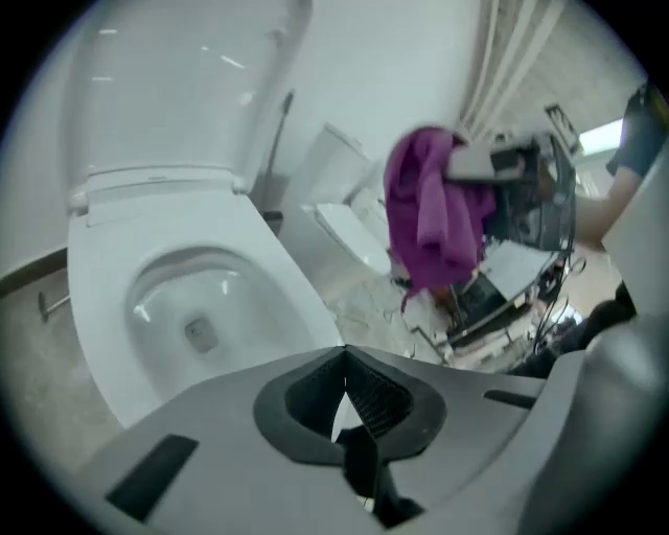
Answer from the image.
Looking at this photo, would you say point (x=373, y=264) is nearer to the camera than point (x=444, y=172)?

No.

Give me the range from the camera to the cloth.

Looking through the camera, the cloth is about 10.5 cm away.

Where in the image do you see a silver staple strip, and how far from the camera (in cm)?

This photo doesn't show any silver staple strip.

Work out how far point (x=283, y=271) is from the camera's viewpoint.

From where the picture was taken, point (x=283, y=271) is about 34.6 cm away.

